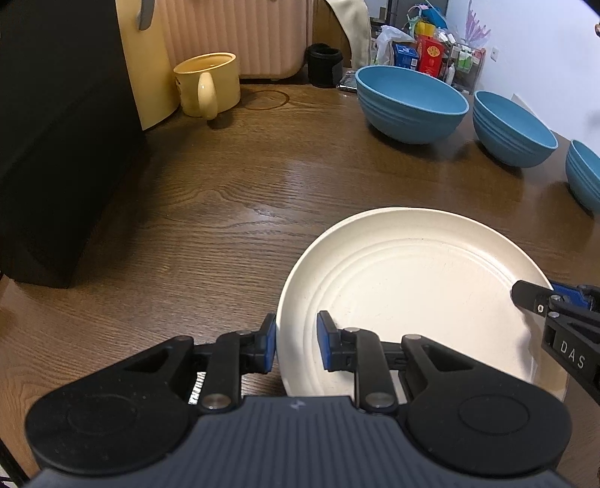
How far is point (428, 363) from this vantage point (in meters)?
0.074

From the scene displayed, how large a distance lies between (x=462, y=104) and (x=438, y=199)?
14.7 cm

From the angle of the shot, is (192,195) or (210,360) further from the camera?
(192,195)

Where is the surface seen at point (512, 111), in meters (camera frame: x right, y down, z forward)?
(0.350, -0.227, 0.318)

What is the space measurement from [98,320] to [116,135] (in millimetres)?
227

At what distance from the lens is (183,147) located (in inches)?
12.66

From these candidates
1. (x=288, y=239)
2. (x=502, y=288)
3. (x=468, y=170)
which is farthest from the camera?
(x=468, y=170)

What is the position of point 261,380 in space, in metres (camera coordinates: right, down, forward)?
(-0.026, 0.088, 0.172)

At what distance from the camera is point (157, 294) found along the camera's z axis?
0.207 metres

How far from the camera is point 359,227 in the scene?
195 mm

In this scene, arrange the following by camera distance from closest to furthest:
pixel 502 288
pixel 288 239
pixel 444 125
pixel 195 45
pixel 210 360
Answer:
pixel 210 360, pixel 502 288, pixel 288 239, pixel 444 125, pixel 195 45

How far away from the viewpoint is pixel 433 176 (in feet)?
0.955

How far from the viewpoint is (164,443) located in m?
0.041

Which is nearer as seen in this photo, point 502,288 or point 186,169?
point 502,288

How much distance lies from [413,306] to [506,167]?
30.8cm

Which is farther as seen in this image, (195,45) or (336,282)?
(195,45)

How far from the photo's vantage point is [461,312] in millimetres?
173

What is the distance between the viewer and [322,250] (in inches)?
7.17

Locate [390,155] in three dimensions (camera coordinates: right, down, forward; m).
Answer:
(0.109, -0.112, 0.310)

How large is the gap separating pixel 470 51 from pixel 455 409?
2.145 m

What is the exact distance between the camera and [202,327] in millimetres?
193

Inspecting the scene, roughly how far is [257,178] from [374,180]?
0.123 m

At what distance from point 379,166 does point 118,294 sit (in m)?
0.297
